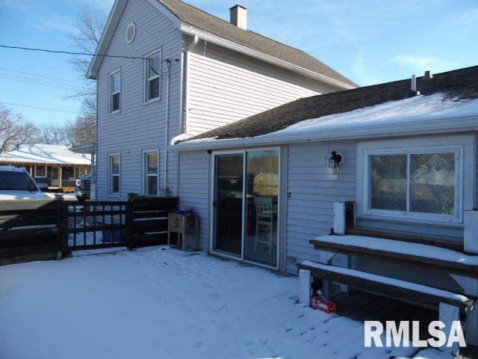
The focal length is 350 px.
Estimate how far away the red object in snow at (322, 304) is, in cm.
418.0
